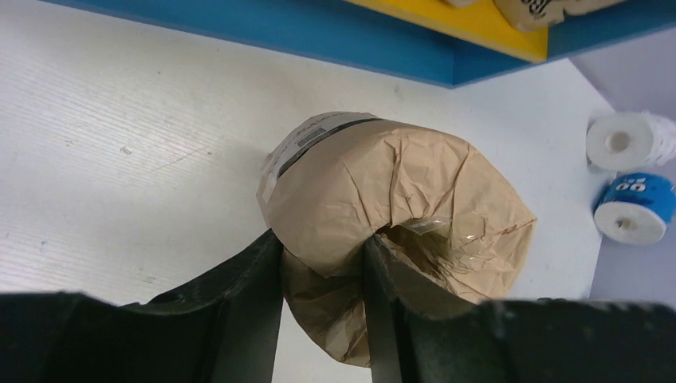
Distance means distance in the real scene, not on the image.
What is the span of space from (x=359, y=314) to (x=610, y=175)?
0.85 meters

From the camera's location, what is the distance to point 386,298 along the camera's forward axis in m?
0.08

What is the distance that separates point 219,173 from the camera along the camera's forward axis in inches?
13.64

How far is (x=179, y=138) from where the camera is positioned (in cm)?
32.7

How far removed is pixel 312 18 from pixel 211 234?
256 mm

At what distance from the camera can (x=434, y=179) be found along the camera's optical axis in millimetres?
128

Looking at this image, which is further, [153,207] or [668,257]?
[668,257]

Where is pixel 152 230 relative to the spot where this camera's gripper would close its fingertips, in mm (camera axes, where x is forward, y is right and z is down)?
(169, -165, 16)

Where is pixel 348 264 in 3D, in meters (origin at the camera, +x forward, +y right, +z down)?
(0.126, 0.005, 0.025)

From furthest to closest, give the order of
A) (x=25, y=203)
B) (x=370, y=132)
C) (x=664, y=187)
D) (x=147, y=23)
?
(x=664, y=187) > (x=147, y=23) > (x=25, y=203) > (x=370, y=132)

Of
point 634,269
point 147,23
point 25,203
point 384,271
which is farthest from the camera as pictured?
point 634,269

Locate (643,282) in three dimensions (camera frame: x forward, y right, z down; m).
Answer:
(0.687, 0.621, 0.175)

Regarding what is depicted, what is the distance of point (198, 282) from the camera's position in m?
0.09

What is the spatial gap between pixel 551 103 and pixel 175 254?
2.176 ft

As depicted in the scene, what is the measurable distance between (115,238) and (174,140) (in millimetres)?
102

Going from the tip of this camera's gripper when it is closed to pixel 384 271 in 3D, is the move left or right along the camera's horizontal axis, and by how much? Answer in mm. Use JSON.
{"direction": "right", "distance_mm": 18}

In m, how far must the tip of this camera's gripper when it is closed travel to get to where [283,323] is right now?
0.27

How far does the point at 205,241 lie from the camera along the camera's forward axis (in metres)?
0.34

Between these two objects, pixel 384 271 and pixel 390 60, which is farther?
pixel 390 60

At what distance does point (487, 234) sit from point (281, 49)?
12.25 inches

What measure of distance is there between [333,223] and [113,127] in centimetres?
27.5

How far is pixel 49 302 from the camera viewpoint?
0.110 ft

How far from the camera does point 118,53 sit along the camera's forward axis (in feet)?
0.98

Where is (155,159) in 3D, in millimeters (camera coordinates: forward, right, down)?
(317, -167, -34)

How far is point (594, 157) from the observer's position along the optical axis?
683 mm

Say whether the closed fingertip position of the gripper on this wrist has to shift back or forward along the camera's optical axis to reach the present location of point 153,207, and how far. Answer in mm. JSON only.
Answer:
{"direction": "forward", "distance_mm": 169}

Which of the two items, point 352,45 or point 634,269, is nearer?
point 352,45
